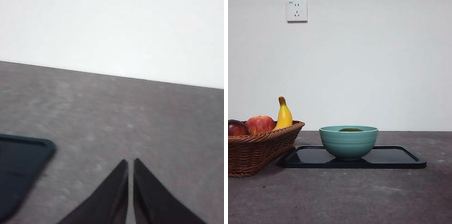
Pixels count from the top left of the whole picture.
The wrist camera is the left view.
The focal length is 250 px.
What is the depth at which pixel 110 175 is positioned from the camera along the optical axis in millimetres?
105

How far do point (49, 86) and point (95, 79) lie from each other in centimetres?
12.8

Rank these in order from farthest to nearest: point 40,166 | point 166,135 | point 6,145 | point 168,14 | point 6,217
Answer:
point 168,14
point 166,135
point 6,145
point 40,166
point 6,217

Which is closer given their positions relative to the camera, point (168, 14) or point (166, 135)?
point (166, 135)

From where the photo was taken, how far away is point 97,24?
0.67 metres

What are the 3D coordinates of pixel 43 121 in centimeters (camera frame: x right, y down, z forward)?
(-12.7, 1.7, 48.1)

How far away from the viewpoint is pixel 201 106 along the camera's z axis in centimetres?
57.0

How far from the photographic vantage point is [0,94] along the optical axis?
0.57 metres

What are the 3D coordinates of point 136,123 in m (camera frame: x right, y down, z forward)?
(0.047, 0.022, 0.489)

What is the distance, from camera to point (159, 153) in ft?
1.33

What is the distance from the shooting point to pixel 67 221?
0.07 m

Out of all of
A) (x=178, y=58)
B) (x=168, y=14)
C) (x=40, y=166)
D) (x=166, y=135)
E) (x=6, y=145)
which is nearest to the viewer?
(x=40, y=166)

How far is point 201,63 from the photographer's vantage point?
653 millimetres

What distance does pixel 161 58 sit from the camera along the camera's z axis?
66.9 cm

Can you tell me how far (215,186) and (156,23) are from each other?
44.2 cm

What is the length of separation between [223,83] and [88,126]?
1.338 feet

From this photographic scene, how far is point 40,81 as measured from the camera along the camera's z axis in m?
0.66

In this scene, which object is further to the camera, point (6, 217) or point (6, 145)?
point (6, 145)

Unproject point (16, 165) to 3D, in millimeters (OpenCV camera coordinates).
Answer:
(-133, 75, 365)

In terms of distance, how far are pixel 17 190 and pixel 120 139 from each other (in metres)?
0.18

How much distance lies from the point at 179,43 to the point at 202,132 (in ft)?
0.92

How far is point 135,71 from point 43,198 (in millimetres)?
465

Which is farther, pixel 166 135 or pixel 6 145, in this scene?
pixel 166 135
